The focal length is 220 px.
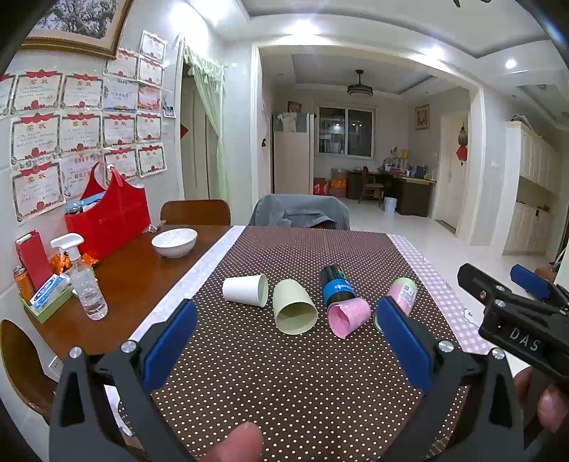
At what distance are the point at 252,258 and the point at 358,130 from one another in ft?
16.394

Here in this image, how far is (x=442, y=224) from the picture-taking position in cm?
328.7

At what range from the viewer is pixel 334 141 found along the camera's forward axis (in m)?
4.721

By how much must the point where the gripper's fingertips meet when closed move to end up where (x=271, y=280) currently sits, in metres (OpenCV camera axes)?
(-0.039, 0.076, 0.432)

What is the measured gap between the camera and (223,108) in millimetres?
2150

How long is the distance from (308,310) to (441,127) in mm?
4286

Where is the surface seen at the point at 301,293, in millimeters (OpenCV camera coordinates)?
(30, 104, 408)

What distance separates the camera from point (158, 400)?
8.86 inches

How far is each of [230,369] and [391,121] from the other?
18.345 ft

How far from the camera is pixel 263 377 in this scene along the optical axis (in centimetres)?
29.7

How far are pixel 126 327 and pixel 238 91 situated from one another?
2.579 m

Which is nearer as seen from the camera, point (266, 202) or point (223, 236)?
point (223, 236)

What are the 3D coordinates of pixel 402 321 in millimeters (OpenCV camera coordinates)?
(53, 38, 85)

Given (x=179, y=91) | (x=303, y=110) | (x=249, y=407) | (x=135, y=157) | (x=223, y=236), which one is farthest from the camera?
(x=303, y=110)

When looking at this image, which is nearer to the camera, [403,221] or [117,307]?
[117,307]

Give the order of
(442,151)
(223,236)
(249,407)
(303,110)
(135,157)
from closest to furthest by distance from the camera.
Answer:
(249,407) < (223,236) < (135,157) < (442,151) < (303,110)

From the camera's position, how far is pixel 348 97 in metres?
4.200

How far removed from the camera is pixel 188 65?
1291mm

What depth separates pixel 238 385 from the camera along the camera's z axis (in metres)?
0.279

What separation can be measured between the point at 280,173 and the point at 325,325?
12.548 feet

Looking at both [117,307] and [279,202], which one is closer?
[117,307]

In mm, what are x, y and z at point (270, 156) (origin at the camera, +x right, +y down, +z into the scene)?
(-269, -1386, 3505)

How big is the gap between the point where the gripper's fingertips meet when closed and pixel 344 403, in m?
0.256

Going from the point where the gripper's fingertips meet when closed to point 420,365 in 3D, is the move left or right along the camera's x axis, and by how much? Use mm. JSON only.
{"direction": "right", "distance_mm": 53}

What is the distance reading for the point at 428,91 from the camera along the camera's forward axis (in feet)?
9.351

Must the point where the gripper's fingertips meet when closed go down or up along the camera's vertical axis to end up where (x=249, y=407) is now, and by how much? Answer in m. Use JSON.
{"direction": "down", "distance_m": 0.209}

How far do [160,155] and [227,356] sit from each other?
1.412m
